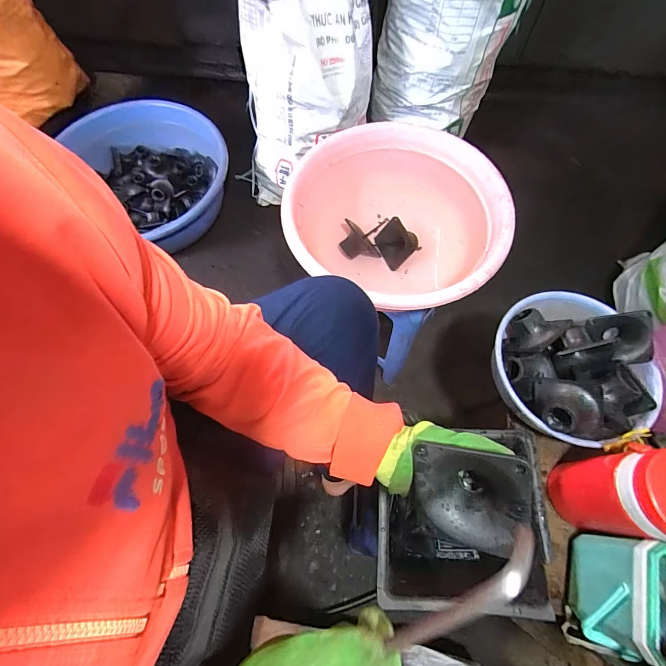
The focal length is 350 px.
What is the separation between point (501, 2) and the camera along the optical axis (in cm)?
98.7

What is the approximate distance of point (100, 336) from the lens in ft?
0.60

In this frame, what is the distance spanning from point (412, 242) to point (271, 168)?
0.79 metres

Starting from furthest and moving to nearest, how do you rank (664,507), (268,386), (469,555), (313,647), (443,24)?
(443,24)
(469,555)
(664,507)
(268,386)
(313,647)

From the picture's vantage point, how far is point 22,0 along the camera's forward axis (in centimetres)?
107.2

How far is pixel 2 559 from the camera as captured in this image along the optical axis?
146 millimetres

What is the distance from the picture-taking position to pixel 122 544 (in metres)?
0.19

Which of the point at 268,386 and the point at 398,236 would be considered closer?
the point at 268,386

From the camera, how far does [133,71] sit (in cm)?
180.0

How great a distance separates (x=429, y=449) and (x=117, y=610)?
0.774 ft

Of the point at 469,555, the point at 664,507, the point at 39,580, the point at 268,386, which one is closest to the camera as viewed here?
the point at 39,580

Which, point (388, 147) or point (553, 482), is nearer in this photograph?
point (553, 482)

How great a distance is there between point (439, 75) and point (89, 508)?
137.3 centimetres

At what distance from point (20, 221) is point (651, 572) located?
65.1cm

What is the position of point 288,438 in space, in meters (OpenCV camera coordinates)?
(-0.044, 0.104, 0.352)

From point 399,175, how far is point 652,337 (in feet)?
1.82

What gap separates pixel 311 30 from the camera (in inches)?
36.61

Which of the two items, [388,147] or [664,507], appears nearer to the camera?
[664,507]

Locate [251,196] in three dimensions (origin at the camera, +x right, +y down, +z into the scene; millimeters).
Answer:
(-325, -543, 1408)

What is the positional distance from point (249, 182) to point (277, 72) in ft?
1.51

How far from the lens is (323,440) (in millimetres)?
341

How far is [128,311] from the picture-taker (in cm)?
19.4

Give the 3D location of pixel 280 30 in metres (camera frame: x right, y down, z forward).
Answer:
(-0.136, -0.775, 0.907)
